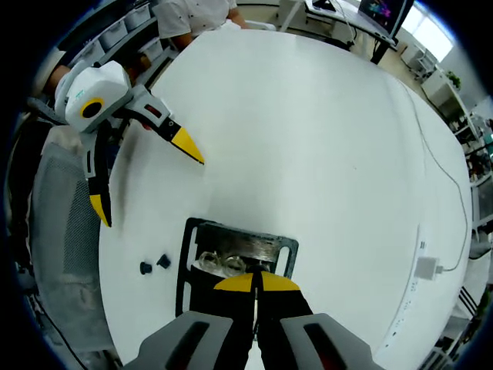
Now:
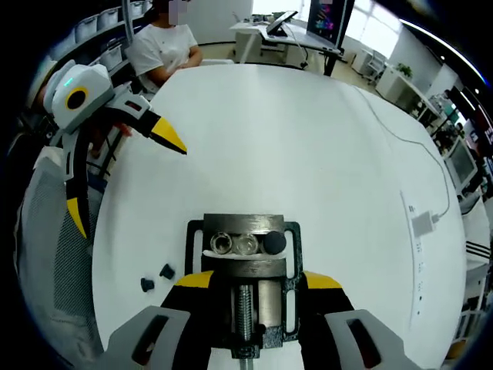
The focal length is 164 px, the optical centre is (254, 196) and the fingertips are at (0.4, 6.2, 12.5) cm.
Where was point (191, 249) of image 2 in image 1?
[187, 244]
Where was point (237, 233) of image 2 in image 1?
[229, 252]
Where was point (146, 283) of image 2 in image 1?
[144, 267]
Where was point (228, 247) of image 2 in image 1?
[216, 264]
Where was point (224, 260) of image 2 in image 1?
[209, 274]
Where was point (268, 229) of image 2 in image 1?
[259, 254]
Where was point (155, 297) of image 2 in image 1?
[152, 282]
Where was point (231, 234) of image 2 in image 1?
[221, 254]
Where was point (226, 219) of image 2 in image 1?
[222, 237]
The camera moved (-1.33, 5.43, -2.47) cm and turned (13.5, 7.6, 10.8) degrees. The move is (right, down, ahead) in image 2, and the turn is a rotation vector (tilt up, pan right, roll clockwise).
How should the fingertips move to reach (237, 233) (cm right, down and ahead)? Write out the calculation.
In image 1: (229, 252)
Lens distortion: small
With the camera's turn undone = (229, 252) rotated by (-13.5, -7.6, -10.8) degrees = (218, 309)
Shift in y = 309 - 233 = 76 px
Pixels from centre = 309 - 196 = 113 px
Depth = (focal length * move down - pixels from centre * move ahead) / shift = (164 * 5.43 - 113 * (-2.47)) / 76 = (890.52 - (-279.11)) / 76 = 1169.63 / 76 = 15.4 cm
Right of the camera = (x - centre x) * depth / focal length = (237 - 254) * 15.4 / 164 = -1.6 cm
Down from the camera = (y - centre y) * depth / focal length = (233 - 196) * 15.4 / 164 = 3.5 cm
Offset = (right, down, depth) - fingertips = (-1.6, 3.5, 15.4) - (0.4, 6.2, 12.5) = (-2.0, -2.7, 2.9) cm
Between the fingers? no
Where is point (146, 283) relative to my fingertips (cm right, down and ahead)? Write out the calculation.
In image 1: (144, 267)
Lens distortion: too large to triangulate
Estimated depth ≈ 14.4 cm
Right of the camera ≈ -13.1 cm
Down from the camera ≈ 10.5 cm
Offset = (right, down, depth) - fingertips = (-13.1, 10.5, 14.4) - (0.4, 6.2, 12.5) = (-13.5, 4.3, 1.9) cm
Between the fingers? no
